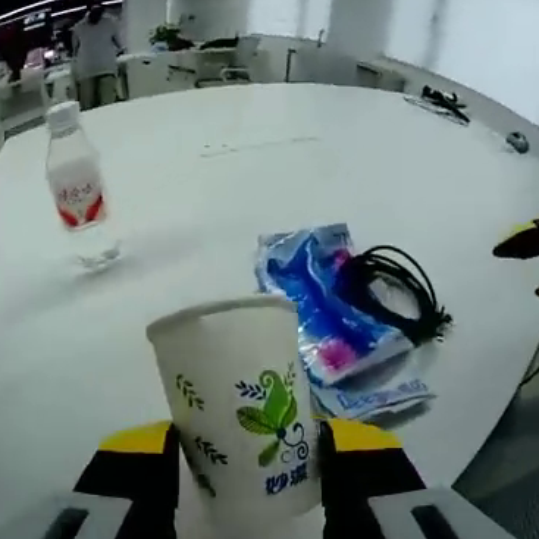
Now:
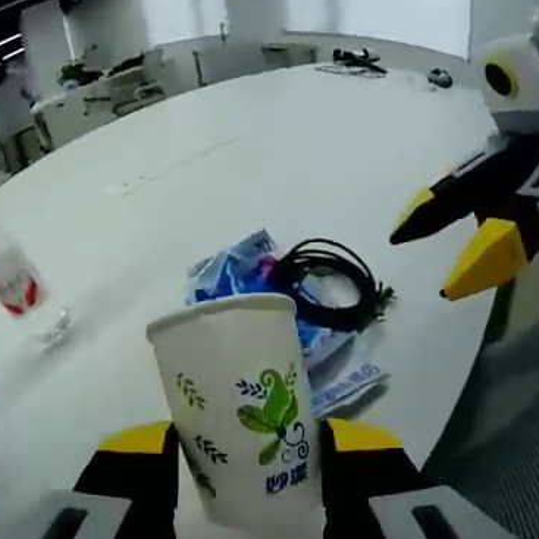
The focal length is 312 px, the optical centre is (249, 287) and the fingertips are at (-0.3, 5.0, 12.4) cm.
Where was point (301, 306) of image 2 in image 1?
[368, 306]
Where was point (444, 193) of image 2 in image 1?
out of view
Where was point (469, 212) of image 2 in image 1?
out of view
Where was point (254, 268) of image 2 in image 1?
[329, 256]
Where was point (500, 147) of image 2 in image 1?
out of view
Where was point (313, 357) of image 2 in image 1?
[375, 355]
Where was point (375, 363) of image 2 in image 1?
[424, 380]
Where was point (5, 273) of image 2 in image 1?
[73, 180]
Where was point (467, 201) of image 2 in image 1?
out of view
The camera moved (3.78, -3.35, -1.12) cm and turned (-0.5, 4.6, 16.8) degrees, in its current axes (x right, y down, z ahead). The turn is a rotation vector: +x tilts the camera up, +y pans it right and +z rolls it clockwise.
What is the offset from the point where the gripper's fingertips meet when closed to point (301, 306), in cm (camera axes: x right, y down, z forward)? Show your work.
Match in image 1: (368, 306)
Lens distortion: too large to triangulate
Estimated depth ≈ 28.1 cm
Right of the camera = (x - centre x) * depth / focal length = (301 - 249) * 28.1 / 312 = 4.7 cm
Down from the camera = (y - centre y) * depth / focal length = (306 - 287) * 28.1 / 312 = 1.7 cm
Offset = (right, down, depth) - fingertips = (4.7, 1.7, 28.1) - (-0.3, 5.0, 12.4) = (5.0, -3.3, 15.7) cm
Is that point where the fingertips would close? no
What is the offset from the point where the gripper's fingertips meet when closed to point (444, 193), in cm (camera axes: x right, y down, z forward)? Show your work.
Match in image 1: out of view, so can't triangulate
Estimated depth ≈ 17.6 cm
Right of the camera ≈ 13.3 cm
Down from the camera ≈ -6.5 cm
Offset = (right, down, depth) - fingertips = (13.3, -6.5, 17.6) - (-0.3, 5.0, 12.4) = (13.6, -11.5, 5.2) cm
Is that point where the fingertips would close? no
